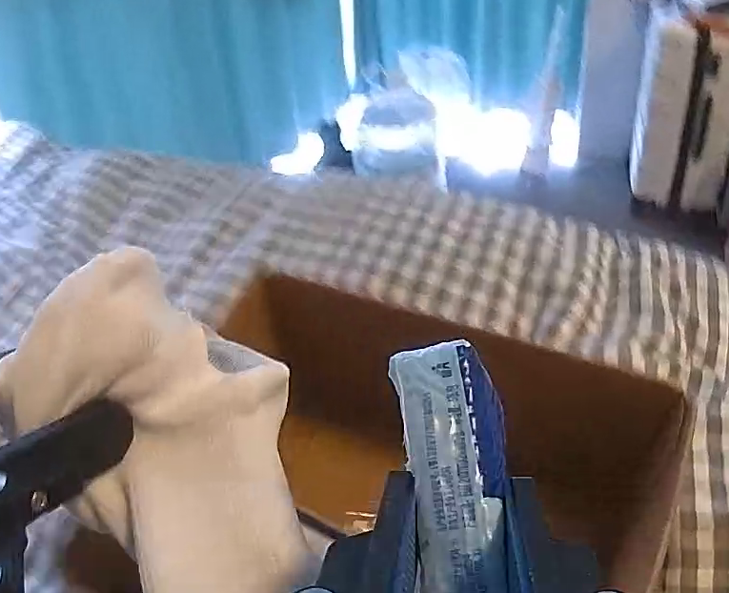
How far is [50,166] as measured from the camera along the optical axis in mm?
716

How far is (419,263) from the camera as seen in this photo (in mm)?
437

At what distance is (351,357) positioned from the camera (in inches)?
11.98

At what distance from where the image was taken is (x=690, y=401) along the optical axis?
8.63 inches

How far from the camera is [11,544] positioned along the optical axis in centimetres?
10.2

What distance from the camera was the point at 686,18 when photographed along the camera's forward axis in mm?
1299

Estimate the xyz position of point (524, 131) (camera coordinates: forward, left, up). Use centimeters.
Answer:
(205.5, -57.3, 61.7)

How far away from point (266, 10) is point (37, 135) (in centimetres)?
112.2

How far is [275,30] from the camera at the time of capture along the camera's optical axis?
178.2 centimetres

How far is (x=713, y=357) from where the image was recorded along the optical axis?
361mm

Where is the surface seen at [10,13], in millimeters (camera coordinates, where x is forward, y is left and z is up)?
(967, 763, 592)

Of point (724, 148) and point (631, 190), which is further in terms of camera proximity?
point (631, 190)

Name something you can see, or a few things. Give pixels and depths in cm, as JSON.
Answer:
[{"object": "blue-and-white plastic tissue pack", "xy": [456, 462], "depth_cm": 12.3}]

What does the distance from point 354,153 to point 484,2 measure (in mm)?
818

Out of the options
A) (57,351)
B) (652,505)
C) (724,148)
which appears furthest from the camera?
(724,148)

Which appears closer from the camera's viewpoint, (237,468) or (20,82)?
(237,468)

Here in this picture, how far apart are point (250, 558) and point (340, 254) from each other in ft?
1.082

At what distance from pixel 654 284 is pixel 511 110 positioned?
1.902 m
